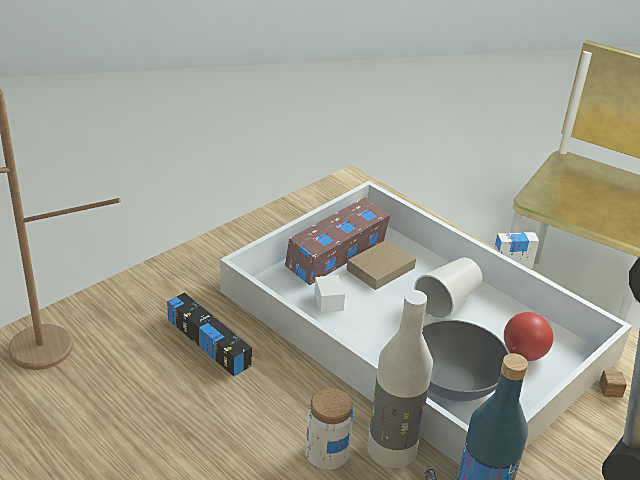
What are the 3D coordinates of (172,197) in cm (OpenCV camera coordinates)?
(-56.7, -16.4, 347.9)

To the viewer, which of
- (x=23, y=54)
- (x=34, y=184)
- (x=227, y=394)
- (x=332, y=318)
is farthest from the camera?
(x=23, y=54)

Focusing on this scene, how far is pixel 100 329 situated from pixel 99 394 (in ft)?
0.508

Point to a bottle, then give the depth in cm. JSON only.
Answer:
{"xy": [497, 429], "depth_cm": 114.9}

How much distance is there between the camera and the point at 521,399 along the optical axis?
147.9cm

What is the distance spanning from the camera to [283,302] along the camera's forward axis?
1.530 m

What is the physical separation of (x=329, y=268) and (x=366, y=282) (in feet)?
0.245

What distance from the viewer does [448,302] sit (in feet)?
5.427

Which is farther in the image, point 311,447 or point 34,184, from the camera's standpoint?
point 34,184

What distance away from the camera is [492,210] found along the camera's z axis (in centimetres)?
353.6

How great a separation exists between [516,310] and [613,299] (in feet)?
5.281

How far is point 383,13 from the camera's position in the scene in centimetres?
446.1

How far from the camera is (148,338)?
1.549m

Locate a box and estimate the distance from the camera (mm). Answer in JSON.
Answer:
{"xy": [336, 240], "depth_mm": 1686}

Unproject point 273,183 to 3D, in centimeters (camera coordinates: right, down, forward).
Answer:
(-18.5, -22.5, 360.1)

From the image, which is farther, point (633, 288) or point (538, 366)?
point (538, 366)

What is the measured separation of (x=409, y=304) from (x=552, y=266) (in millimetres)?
2188

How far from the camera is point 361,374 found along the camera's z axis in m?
1.451

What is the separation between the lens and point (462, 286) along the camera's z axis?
1.601 metres
